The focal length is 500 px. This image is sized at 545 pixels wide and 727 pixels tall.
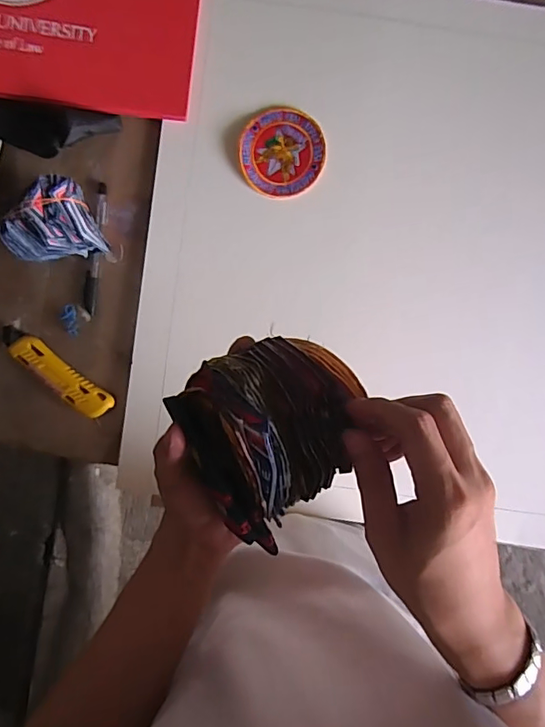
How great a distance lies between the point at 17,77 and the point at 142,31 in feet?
0.45

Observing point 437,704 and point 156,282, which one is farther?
point 156,282

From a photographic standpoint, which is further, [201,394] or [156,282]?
[156,282]

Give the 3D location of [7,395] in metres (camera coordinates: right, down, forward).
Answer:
(-0.304, 0.037, 0.567)

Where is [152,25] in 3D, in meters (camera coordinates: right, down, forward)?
(-0.127, -0.356, 0.522)

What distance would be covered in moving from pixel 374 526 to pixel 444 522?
0.149 ft

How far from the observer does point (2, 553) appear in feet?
4.61

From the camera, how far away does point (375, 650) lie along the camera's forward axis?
12.33 inches

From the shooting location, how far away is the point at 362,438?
0.938 ft

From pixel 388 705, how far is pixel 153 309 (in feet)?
1.39

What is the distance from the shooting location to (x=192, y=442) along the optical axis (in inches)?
12.06

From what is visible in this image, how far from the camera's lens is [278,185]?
53.7cm

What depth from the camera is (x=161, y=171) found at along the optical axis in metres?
0.54

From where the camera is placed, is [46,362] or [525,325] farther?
[525,325]

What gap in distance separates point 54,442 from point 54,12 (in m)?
0.46

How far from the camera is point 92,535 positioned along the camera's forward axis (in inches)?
51.54

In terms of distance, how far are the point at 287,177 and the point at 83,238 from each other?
0.22 meters

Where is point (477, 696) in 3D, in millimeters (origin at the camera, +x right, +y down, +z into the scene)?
(113, 184, 274)

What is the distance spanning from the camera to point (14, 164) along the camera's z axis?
550 mm

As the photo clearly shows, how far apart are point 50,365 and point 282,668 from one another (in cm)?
39.9

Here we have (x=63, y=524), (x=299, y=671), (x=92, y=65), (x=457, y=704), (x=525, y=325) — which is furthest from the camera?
(x=63, y=524)

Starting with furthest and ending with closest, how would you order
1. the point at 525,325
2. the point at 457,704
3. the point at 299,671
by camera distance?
the point at 525,325 → the point at 299,671 → the point at 457,704

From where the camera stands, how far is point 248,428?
275 millimetres
